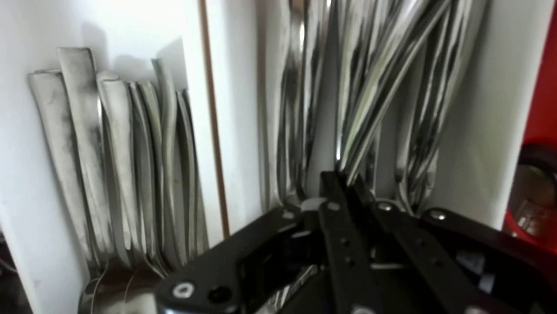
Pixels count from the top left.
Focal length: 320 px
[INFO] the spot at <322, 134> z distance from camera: 17 cm
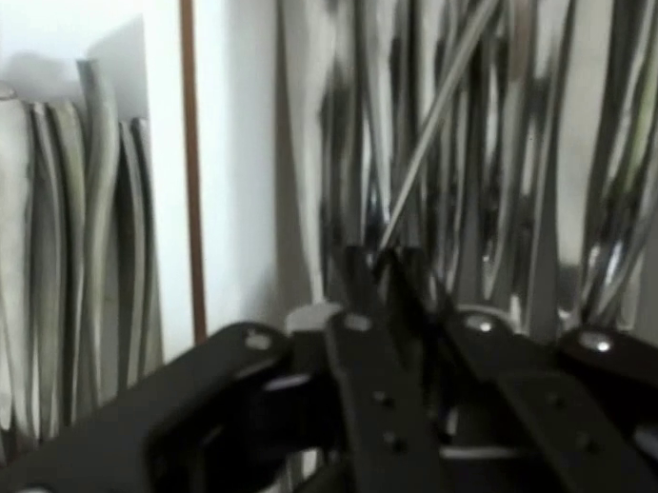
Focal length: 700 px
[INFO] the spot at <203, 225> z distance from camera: 16 cm
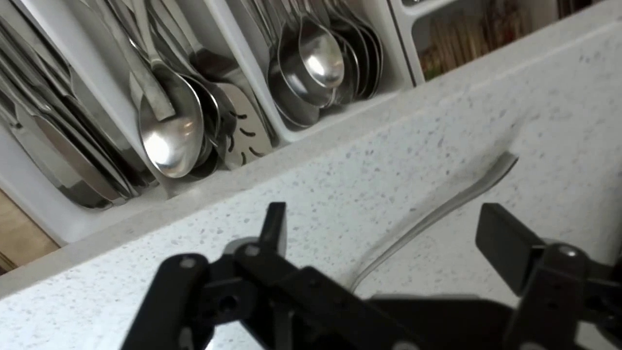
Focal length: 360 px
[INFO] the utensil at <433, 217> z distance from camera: 22 cm
